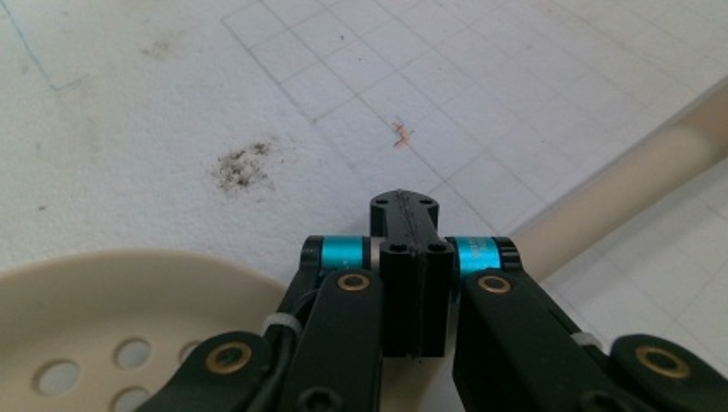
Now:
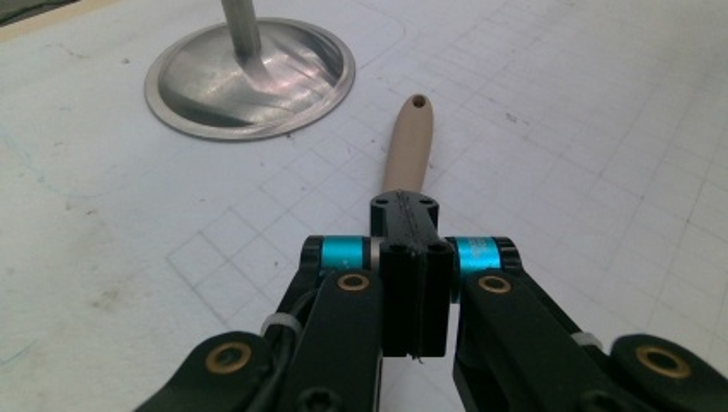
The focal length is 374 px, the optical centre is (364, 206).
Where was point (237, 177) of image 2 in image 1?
out of view
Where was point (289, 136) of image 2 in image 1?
out of view
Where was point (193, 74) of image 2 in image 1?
out of view
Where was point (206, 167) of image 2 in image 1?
out of view
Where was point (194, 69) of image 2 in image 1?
out of view
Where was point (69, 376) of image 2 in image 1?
[117, 108]
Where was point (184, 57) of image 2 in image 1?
out of view
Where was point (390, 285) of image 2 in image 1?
on the gripper
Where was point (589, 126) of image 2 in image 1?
out of view
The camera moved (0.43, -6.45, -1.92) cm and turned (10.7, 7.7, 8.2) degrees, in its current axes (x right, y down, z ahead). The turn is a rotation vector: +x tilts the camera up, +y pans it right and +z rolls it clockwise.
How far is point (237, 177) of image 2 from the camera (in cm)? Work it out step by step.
In image 1: out of view, so can't triangulate
Depth: about 21.0 cm
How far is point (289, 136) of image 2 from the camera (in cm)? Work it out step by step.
In image 1: out of view, so can't triangulate
Depth: about 23.1 cm
